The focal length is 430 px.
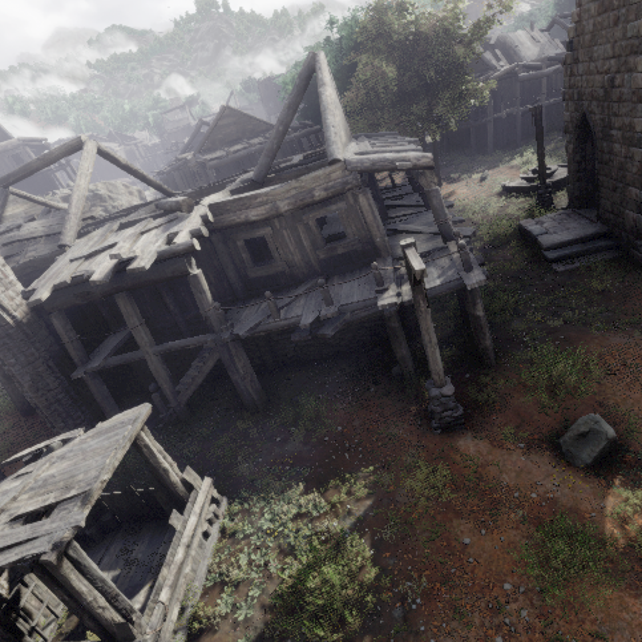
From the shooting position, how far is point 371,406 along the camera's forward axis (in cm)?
1174

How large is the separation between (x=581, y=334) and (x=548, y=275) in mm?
4370

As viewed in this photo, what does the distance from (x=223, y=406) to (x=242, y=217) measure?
19.7 feet

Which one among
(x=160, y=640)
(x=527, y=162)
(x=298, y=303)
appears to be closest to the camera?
(x=160, y=640)

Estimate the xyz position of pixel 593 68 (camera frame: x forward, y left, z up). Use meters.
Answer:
(14.20, -9.33, 8.62)

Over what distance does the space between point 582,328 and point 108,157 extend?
60.3 ft

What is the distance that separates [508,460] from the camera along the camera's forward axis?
877 centimetres

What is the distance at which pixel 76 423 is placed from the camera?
46.0 feet

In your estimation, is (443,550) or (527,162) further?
(527,162)

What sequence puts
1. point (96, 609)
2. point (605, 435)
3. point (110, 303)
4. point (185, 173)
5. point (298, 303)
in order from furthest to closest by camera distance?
point (185, 173), point (110, 303), point (298, 303), point (605, 435), point (96, 609)

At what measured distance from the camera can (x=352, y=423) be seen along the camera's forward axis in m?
11.4

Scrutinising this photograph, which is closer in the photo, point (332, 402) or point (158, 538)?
point (158, 538)

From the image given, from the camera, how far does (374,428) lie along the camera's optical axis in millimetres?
11002

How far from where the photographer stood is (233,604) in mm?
8003

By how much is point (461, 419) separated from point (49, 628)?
31.6 ft

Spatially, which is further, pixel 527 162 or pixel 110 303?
pixel 527 162

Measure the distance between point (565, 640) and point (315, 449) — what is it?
6.46m

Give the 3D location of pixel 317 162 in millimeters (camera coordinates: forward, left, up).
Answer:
(14619, 90, 5364)

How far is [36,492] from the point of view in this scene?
7584mm

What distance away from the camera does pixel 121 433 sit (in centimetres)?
791

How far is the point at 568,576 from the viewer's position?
6.58 m

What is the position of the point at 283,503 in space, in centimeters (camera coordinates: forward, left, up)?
(969, 82, -417)

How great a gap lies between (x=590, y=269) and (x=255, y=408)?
41.6 ft
